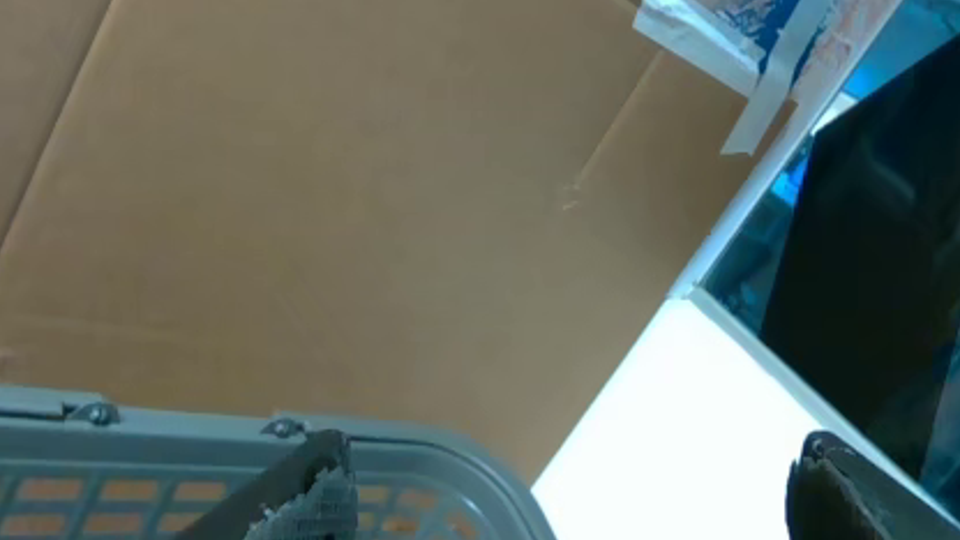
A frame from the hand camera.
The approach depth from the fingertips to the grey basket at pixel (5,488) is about 17.6 centimeters.
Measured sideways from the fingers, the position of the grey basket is 25.6 centimeters to the left.
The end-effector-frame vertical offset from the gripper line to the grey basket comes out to 19.1 centimeters down.
